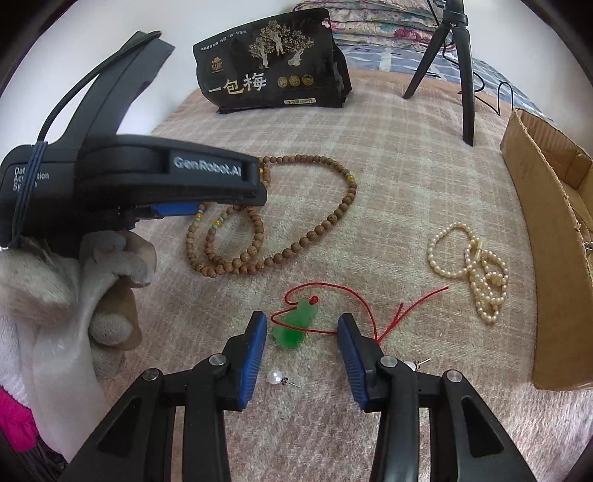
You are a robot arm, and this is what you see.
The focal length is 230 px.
1. I'm checking: the point at (315,281) further than 30 centimeters from the camera?
no
2. Please report how much more distance separates the camera from the point at (334,63) than from the point at (244,441). Report lengths in cm. Just the number.
10.4
3. Which has the larger distance to the camera, the point at (331,252) or the point at (375,304)?
point at (331,252)
4. How far from the camera would you say the point at (211,343) is? Report lengths in cm. Just the number.
13.0
5. Determine whether the point at (180,348) is positioned at a distance of less than 30 centimeters from the camera.
yes
